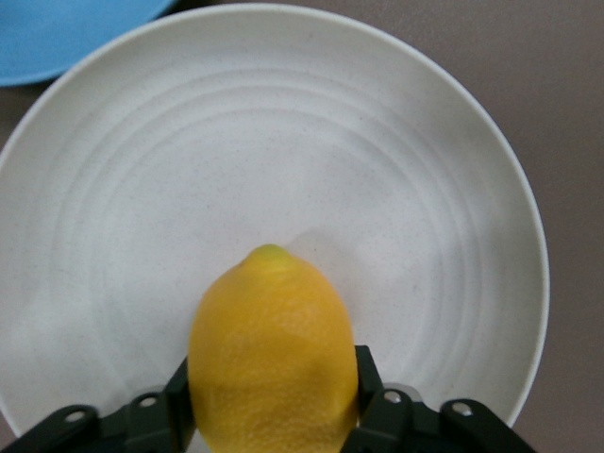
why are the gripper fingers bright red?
They aren't red, they're black.
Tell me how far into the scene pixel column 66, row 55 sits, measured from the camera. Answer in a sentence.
Pixel column 66, row 55 has a depth from the camera of 136 mm.
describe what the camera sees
A black gripper is holding a yellow lemon over a speckled off-white plate, with part of a blue object at the top left on a brownish-grey surface.
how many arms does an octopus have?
Eight
